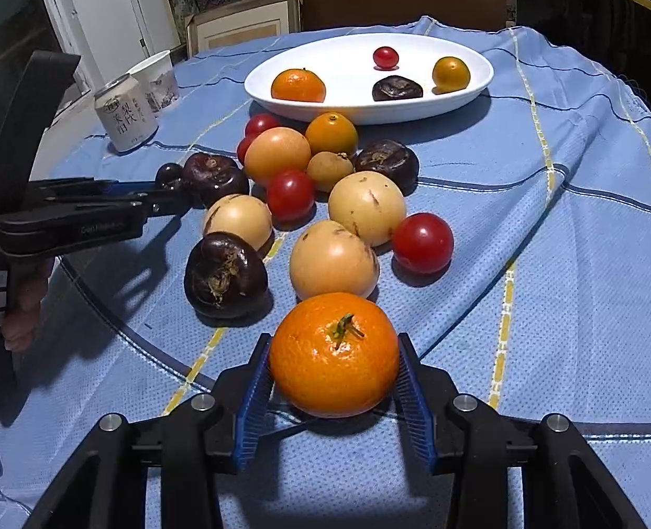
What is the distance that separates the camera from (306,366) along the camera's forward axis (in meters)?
0.099

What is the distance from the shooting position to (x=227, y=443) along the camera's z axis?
6.6 centimetres

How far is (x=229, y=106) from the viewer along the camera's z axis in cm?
34.1

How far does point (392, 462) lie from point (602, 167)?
260mm

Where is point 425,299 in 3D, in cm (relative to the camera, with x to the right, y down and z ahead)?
(4.7, 1.7, 14.8)

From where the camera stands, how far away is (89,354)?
0.528 ft

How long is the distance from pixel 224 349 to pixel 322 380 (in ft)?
0.244

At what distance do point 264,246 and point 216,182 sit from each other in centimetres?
5.4

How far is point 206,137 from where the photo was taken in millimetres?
295

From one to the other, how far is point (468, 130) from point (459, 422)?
0.239 meters

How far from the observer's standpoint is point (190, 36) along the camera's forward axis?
1232 millimetres

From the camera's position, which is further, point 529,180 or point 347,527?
point 529,180

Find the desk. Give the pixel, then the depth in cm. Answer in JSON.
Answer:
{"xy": [596, 270], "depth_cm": 13.6}

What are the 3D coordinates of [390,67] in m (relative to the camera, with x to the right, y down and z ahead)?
(0.074, -0.226, 0.317)

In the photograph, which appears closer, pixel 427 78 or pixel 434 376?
pixel 434 376

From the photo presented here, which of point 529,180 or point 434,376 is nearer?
point 434,376

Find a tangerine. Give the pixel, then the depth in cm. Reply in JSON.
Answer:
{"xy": [334, 354], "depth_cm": 9.9}

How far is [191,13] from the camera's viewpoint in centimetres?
123.0

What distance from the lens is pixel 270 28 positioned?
1.110 m
